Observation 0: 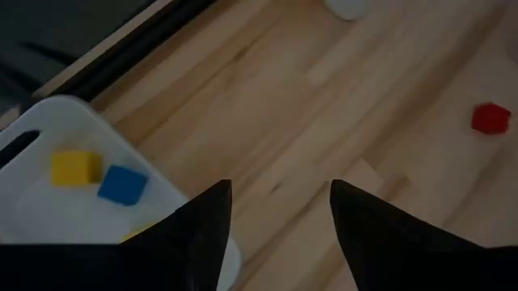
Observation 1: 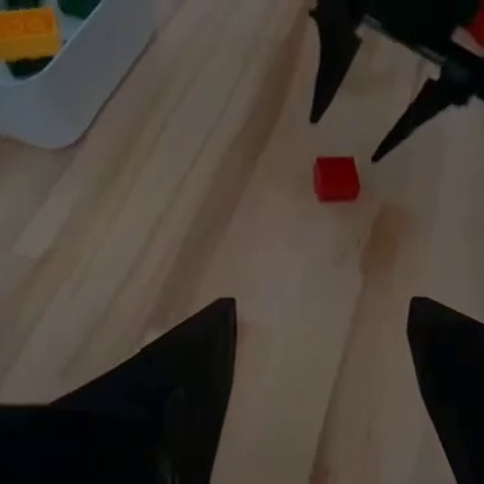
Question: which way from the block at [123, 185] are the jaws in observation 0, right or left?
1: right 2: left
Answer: 1

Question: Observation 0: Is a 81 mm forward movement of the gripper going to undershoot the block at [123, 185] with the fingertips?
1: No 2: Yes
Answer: 2

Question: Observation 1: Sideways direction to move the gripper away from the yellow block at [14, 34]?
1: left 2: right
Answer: 2

